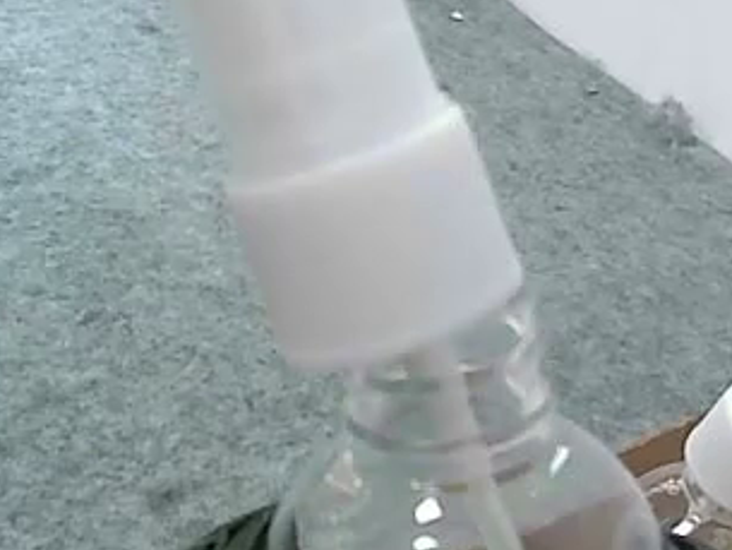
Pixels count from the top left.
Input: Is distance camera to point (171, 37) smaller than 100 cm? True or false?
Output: True
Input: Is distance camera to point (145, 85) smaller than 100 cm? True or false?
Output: True
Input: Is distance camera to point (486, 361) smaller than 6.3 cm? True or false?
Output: False
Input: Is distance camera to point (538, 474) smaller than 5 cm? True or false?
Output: False
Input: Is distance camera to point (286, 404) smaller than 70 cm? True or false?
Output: True
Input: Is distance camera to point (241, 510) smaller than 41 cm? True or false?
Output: True
